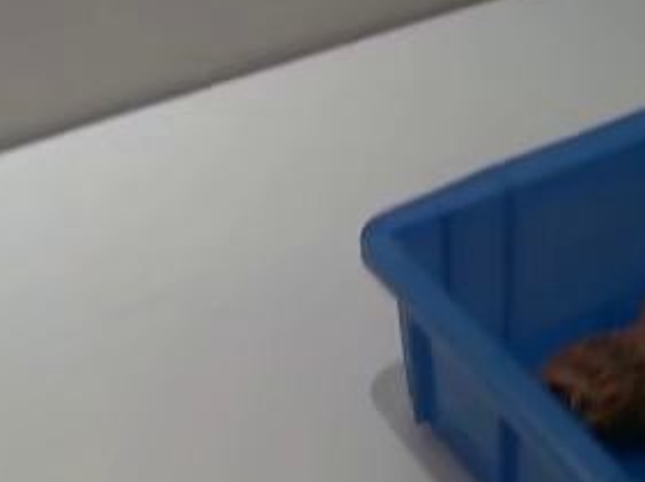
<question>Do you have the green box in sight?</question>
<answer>No</answer>
<question>does the box near 499,237 sit further than 50 cm away from the lens</question>
<answer>No</answer>
